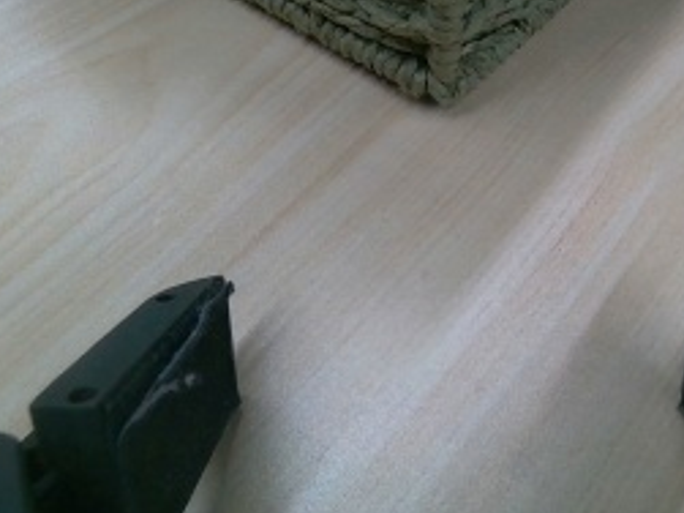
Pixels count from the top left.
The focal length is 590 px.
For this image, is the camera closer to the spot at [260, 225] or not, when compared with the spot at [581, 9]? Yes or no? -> Yes.
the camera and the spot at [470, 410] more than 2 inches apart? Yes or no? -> Yes.
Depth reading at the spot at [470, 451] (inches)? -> Approximately 3.8 inches.
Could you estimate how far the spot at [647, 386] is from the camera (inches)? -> Approximately 3.9 inches.
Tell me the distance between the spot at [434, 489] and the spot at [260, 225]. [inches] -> Approximately 2.4 inches.
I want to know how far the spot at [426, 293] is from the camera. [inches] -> Approximately 4.4 inches.
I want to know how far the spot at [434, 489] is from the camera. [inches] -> Approximately 3.7 inches.
